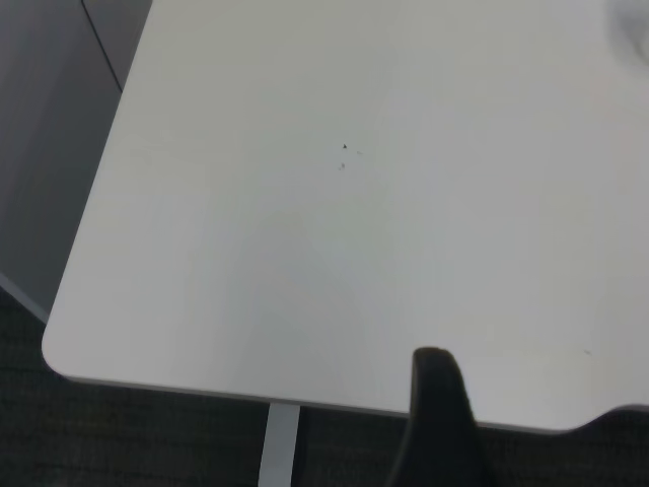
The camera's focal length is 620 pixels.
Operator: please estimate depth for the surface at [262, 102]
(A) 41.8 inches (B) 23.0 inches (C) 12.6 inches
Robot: B
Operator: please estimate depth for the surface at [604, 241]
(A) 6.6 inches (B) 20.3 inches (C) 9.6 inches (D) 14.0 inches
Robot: B
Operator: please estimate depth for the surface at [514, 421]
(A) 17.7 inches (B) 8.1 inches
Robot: A
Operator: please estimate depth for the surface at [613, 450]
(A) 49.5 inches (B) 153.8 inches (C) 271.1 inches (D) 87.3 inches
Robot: A
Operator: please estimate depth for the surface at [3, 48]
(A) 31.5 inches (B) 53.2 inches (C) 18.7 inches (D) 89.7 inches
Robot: A
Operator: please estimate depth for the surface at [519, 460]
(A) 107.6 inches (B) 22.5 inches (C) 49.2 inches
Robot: C
